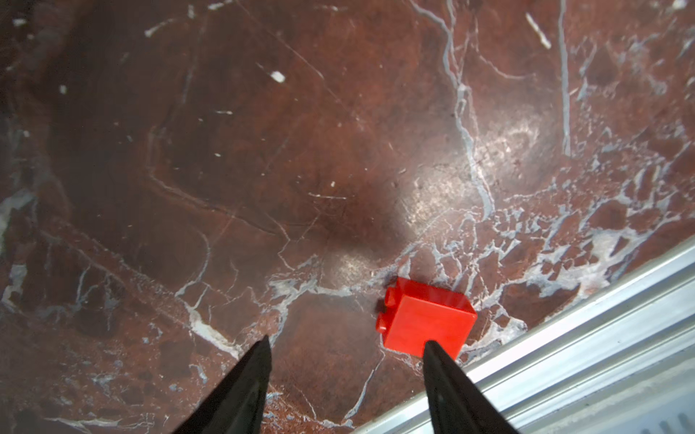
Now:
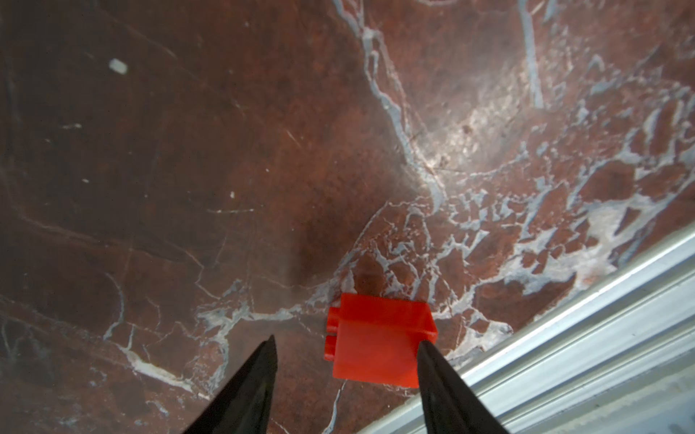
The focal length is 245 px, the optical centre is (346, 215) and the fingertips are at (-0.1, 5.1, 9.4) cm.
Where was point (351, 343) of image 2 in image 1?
[407, 318]
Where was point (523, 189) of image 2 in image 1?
[549, 212]
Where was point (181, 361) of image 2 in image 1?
[239, 326]
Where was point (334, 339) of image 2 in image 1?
[393, 312]
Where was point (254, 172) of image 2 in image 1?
[355, 169]
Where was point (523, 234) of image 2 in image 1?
[545, 247]
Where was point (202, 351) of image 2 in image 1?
[261, 318]
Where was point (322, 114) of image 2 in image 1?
[417, 135]
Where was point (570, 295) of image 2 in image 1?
[574, 302]
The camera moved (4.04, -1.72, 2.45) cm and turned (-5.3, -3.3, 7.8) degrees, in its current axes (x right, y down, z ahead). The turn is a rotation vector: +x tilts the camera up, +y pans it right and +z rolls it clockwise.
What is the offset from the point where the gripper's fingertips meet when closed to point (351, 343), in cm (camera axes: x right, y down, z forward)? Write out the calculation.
Match in image 1: (407, 318)
Lens distortion: small
Without the rotation = (407, 318) rotated by (5.3, 3.3, -7.8) degrees = (432, 284)
Shift in x = 432 - 351 = 81 px
Pixels from centre = 432 - 346 = 86 px
Depth = (focal length · move right - pixels from centre · move ahead) / shift = (245 · 4.04 - 86 · 2.45) / 81 = (989.8 - 210.7) / 81 = 779.1 / 81 = 9.6 cm
Right of the camera ≈ 0.2 cm
Down from the camera ≈ 4.7 cm
Offset = (right, down, depth) - fingertips = (0.2, 4.7, 9.6) - (-0.1, 5.1, 9.4) = (0.3, -0.4, 0.2) cm
Would closing now pinch that exact spot? yes
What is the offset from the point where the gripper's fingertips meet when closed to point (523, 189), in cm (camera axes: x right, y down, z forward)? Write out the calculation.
Match in image 1: (549, 212)
Lens distortion: small
Without the rotation = (549, 212) rotated by (5.3, 3.3, -7.8) degrees = (572, 158)
Shift in x = 572 - 523 = 49 px
Pixels from centre = 572 - 346 = 226 px
Depth = (focal length · move right - pixels from centre · move ahead) / shift = (245 · 4.04 - 226 · 2.45) / 49 = (989.8 - 553.7) / 49 = 436.1 / 49 = 8.9 cm
Right of the camera = (x - centre x) · depth / focal length = (523 - 346) · 8.9 / 245 = 6.4 cm
Down from the camera = (y - centre y) · depth / focal length = (189 - 215) · 8.9 / 245 = -0.9 cm
Offset = (right, down, depth) - fingertips = (6.4, -0.9, 8.9) - (-0.1, 5.1, 9.4) = (6.5, -6.0, -0.5) cm
Would closing now pinch that exact spot? no
